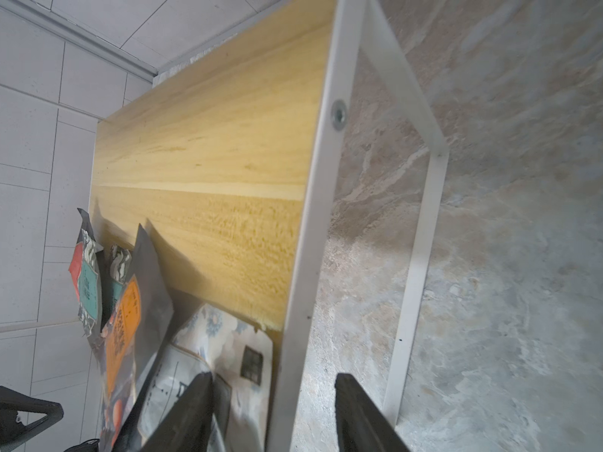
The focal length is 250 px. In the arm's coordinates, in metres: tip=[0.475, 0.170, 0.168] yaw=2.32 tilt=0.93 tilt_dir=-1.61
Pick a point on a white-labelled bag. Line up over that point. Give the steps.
White-labelled bag: pixel (204, 336)
Where the gripper would land: (274, 384)
Gap right in the picture ≈ -0.019 m
Gap up in the picture ≈ 0.016 m
Picture right, in the arm's axes = (cos(yaw), sin(yaw)) = (cos(2.32), sin(2.32)) = (-0.681, 0.732)
Picture up, in the arm's axes = (-sin(yaw), cos(yaw)) = (-0.732, -0.681)
Move = gap right × picture right + gap up × picture up = -0.019 × (-0.681, 0.732) + 0.016 × (-0.732, -0.681) = (0.001, -0.025) m
Goal = tip + move = (0.475, 0.170) + (0.001, -0.025) = (0.476, 0.145) m
Distance to move = √(0.001² + (-0.025)²) = 0.025 m
Lined up before the move (within 0.02 m)? 0.025 ≥ 0.02, so no
